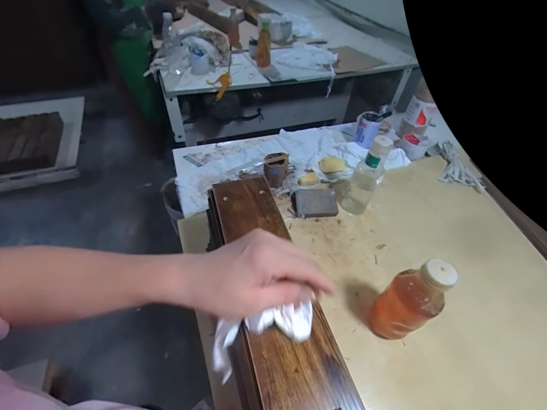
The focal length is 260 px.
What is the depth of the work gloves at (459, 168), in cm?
79.0
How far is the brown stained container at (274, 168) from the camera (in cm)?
70.0
